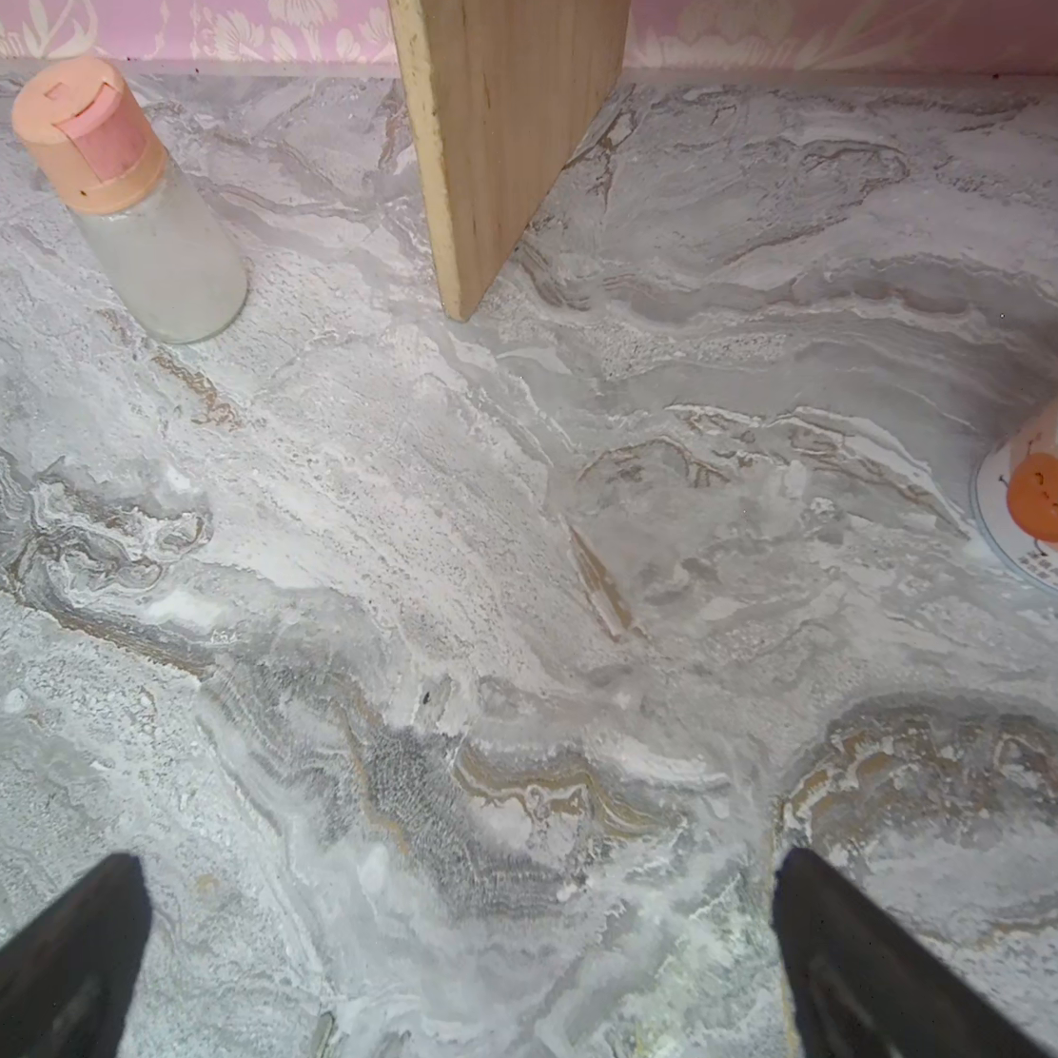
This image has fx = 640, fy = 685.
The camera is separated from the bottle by 0.305 m.
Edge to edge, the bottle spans 0.051 m.
